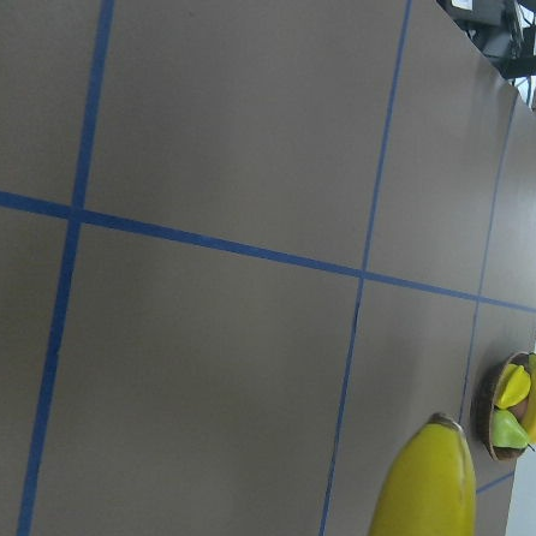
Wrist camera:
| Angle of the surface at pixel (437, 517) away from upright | 35 deg |
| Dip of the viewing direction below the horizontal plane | 43 deg |
